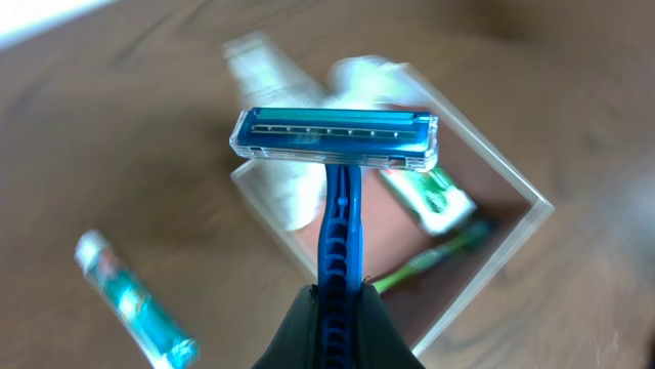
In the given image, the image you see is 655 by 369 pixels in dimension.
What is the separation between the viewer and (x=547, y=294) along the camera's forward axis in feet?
1.15

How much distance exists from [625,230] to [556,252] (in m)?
0.10

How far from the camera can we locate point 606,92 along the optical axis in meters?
0.47

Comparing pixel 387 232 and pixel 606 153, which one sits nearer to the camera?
pixel 387 232

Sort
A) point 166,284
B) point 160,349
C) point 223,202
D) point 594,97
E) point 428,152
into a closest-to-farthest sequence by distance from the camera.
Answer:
point 428,152
point 160,349
point 166,284
point 223,202
point 594,97

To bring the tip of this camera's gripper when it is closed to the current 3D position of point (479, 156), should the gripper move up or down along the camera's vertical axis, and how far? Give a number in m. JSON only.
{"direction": "up", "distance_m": 0.060}

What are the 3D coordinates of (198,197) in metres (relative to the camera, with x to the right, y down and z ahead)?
(-0.139, 0.013, 0.350)

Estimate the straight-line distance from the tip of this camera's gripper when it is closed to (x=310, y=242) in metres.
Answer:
0.25

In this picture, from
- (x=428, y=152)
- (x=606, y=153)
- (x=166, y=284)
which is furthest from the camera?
(x=606, y=153)

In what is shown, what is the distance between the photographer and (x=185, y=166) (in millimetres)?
361

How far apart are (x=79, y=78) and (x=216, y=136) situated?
0.18 m

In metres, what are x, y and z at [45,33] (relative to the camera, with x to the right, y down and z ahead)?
(-0.349, -0.187, 0.405)

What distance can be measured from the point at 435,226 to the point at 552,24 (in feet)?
1.38

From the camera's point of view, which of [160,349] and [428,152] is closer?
[428,152]

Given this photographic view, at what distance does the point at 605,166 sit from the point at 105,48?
64.9 centimetres

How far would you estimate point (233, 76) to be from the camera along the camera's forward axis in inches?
16.23

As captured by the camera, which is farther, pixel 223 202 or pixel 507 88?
pixel 507 88

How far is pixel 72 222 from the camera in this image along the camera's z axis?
0.33 metres

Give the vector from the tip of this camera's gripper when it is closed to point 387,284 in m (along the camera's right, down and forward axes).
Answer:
(0.059, 0.065, 0.237)

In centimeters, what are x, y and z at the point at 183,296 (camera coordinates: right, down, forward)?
(-13.8, 10.5, 31.3)

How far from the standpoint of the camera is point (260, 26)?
0.45m

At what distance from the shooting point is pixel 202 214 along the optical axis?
344 mm

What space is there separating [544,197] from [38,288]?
541 millimetres

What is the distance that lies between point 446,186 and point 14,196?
43.9 cm

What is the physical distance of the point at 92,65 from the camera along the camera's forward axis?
1.299 ft

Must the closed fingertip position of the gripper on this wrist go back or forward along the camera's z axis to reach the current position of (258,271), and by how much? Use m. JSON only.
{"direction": "forward", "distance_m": 0.234}

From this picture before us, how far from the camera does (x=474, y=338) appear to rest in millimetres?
326
